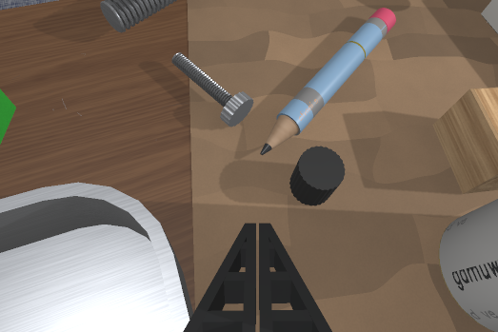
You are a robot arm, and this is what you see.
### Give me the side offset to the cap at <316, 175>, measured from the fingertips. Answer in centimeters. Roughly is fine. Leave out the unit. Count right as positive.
+3

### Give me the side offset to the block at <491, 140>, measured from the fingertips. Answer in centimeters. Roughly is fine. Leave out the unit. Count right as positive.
+11

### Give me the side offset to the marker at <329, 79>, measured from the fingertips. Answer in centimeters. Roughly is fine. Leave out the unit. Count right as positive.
+4

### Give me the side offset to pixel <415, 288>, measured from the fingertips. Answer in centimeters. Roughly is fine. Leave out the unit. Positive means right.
+7

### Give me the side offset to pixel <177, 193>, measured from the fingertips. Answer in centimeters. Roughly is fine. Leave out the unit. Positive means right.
-4

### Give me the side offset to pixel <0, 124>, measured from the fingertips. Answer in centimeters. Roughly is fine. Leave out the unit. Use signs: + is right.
-13

